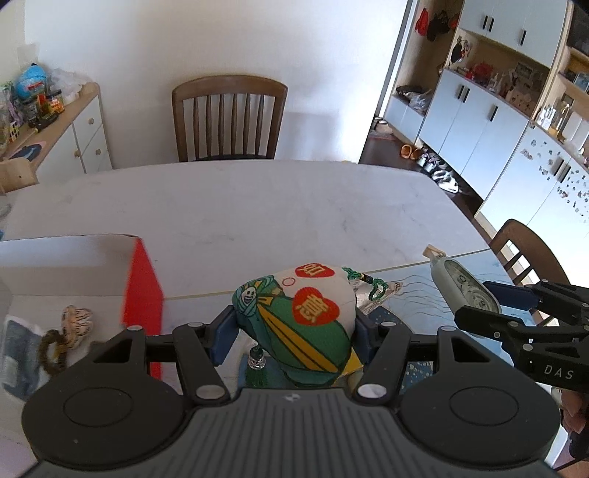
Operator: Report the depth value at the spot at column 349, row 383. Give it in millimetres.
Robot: 272 mm
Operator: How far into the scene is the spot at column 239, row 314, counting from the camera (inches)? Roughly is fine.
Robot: 5 in
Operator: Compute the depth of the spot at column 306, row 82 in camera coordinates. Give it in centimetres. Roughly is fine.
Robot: 106 cm
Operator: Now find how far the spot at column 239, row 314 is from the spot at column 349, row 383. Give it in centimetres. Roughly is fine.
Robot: 21 cm
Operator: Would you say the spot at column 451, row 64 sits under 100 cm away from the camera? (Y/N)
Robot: N
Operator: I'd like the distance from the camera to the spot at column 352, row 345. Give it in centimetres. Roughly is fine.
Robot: 12 cm
